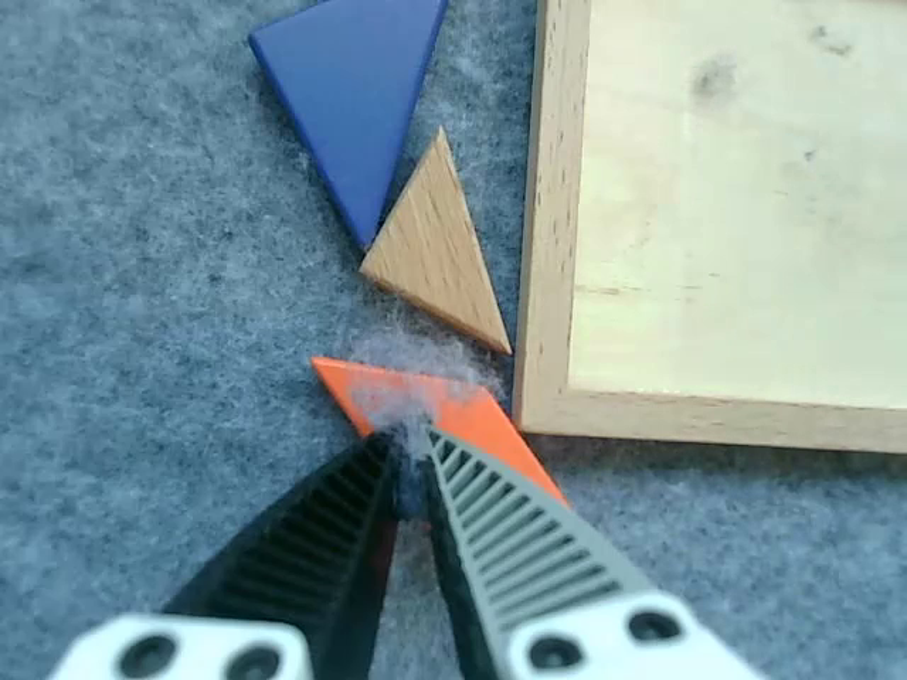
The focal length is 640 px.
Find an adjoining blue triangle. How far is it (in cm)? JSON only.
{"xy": [345, 63], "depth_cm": 12.5}
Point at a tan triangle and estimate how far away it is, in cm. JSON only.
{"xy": [427, 258], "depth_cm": 12.5}
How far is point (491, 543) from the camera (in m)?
0.090
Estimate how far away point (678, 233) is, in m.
0.139
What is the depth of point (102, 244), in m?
0.126
